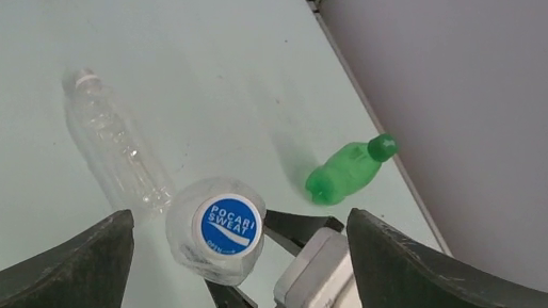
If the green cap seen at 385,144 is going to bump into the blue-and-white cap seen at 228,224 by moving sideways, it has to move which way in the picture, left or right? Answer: left
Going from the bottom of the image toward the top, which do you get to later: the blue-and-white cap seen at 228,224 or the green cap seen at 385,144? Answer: the green cap
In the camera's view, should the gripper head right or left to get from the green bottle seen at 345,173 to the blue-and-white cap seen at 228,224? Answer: left
